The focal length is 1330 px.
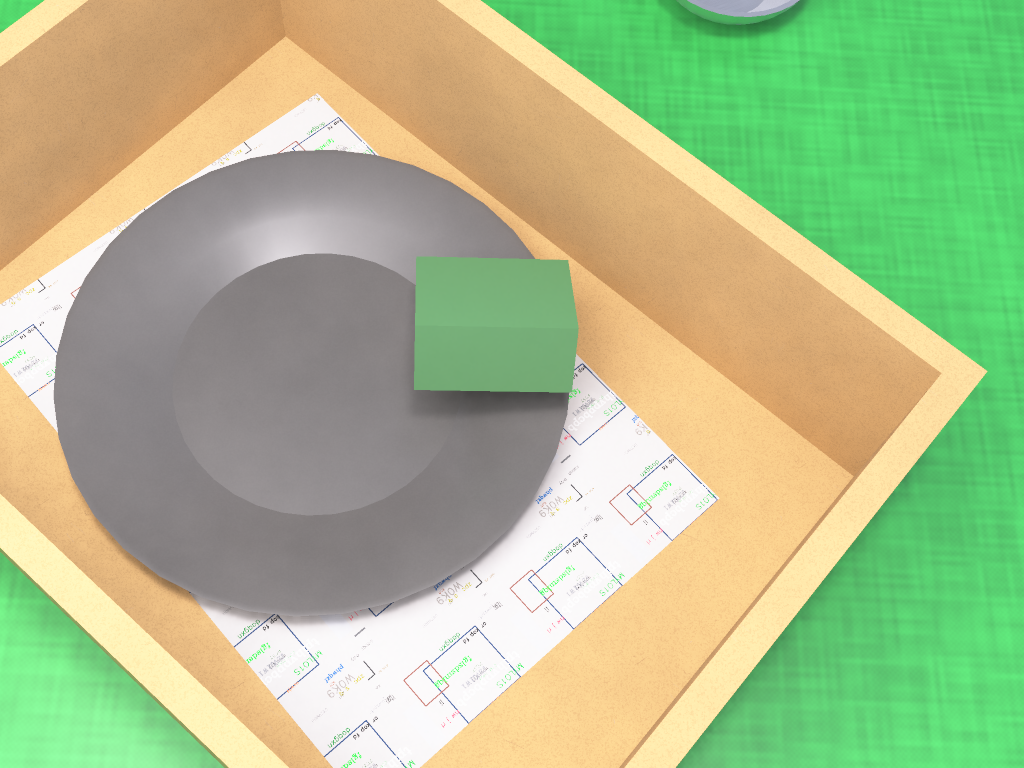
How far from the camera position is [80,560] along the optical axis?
1.926ft

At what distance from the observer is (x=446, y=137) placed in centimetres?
66.5

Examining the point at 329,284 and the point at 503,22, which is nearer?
the point at 503,22

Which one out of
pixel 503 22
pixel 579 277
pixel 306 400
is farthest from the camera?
pixel 579 277

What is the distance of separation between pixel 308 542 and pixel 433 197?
0.600ft

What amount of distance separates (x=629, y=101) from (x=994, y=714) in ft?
1.166

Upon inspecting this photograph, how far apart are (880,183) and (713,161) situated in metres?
0.089

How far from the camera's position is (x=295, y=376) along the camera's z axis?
0.625 metres

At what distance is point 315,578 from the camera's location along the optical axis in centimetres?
57.5

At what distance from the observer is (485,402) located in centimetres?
62.1

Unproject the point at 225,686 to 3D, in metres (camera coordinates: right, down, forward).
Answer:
(-0.123, 0.130, 0.568)

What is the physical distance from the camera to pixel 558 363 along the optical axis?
1.883 feet

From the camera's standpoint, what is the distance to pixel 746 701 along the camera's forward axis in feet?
1.910

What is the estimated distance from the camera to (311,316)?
25.13 inches

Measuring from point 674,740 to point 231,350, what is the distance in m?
0.291

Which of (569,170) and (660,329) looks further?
(660,329)

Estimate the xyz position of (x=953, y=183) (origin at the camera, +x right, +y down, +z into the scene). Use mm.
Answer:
(233, -106, 701)

